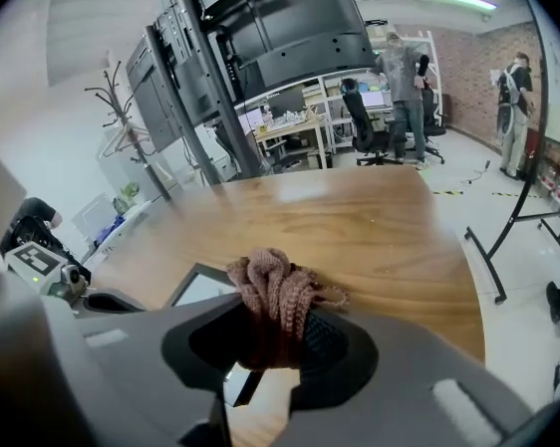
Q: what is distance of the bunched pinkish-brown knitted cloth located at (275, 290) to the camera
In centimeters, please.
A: 8.5 cm
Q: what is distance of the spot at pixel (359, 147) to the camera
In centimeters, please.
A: 156.3 cm
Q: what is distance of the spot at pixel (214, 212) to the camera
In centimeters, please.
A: 36.3 cm
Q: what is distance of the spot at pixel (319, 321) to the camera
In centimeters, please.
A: 7.1 cm
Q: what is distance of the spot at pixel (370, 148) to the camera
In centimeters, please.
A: 149.3 cm
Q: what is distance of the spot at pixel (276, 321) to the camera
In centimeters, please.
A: 8.8 cm
